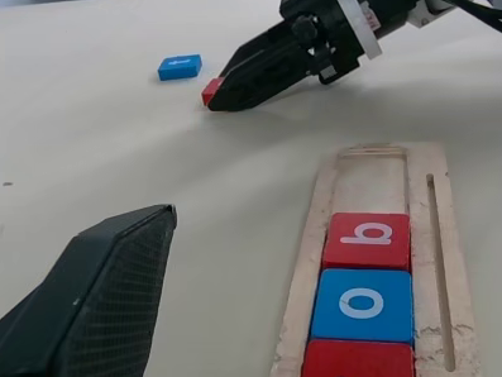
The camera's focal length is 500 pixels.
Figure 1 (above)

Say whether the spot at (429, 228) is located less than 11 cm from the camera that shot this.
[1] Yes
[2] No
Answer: 2
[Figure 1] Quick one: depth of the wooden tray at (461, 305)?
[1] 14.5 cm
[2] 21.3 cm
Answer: 1
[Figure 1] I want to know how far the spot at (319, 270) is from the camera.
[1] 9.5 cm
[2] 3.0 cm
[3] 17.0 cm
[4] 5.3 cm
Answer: 3
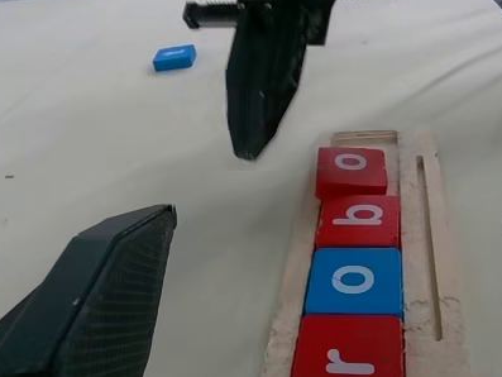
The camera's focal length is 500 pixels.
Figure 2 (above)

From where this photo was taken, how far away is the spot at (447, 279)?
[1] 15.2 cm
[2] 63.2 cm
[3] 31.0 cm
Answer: 1
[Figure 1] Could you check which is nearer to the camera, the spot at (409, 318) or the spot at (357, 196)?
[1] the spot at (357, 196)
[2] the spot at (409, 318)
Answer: 2
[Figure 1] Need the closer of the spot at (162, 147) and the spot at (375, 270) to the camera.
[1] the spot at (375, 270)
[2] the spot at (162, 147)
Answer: 1
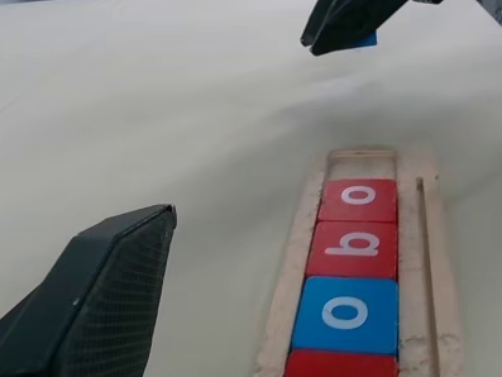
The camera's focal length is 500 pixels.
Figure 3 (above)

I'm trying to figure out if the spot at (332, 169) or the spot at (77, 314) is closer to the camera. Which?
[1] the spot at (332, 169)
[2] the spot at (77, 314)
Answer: 2
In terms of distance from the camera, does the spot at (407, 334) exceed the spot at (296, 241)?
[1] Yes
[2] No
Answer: 2
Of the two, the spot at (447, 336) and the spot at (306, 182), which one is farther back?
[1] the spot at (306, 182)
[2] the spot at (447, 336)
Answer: 1
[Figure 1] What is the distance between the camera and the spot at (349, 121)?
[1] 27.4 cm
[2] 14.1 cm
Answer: 1
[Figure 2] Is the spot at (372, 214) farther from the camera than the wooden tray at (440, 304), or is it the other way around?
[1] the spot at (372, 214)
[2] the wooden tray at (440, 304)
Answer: 1
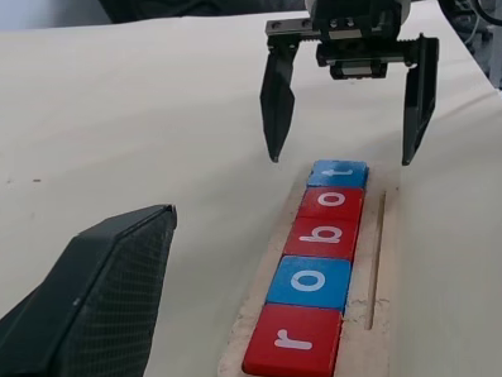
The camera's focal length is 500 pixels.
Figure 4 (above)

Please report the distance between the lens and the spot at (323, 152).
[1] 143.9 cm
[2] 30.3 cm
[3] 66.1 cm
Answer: 2
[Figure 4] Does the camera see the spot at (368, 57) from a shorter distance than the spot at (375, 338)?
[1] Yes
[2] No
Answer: 2
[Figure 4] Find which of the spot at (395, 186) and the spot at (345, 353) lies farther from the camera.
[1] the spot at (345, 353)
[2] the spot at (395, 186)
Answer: 2
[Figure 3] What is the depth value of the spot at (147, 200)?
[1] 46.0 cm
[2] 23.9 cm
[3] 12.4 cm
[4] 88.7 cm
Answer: 2
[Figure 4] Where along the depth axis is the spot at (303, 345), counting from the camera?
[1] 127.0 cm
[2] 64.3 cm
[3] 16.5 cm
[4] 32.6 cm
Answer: 3
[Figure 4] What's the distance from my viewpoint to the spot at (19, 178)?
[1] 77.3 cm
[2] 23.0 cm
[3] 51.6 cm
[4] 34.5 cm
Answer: 4
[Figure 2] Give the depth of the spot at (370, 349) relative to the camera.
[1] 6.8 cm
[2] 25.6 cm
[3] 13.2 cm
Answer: 3
